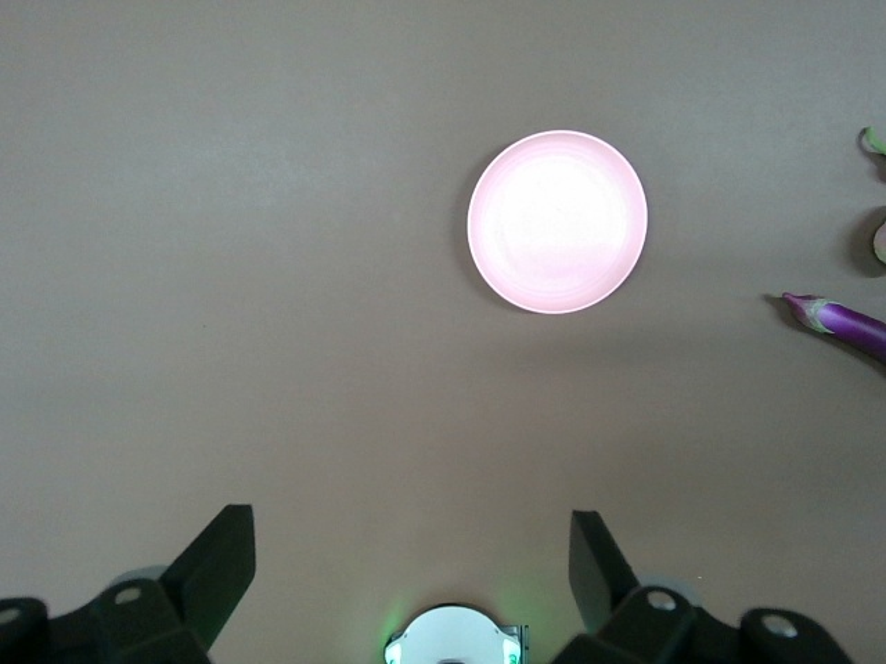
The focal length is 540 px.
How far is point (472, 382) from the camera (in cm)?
66.4
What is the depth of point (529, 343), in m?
0.652
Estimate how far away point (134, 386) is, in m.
0.666
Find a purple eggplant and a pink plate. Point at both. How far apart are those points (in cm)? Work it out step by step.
Purple eggplant: at (825, 317), depth ~ 60.6 cm
Pink plate: at (558, 204), depth ~ 60.3 cm
Gap across the image ~ 33.2 cm
Depth gap = 60.6 - 60.3 = 0.3 cm
Distance = sqrt(gap across the image**2 + depth gap**2) = sqrt(33.2**2 + 0.3**2) = 33.2 cm
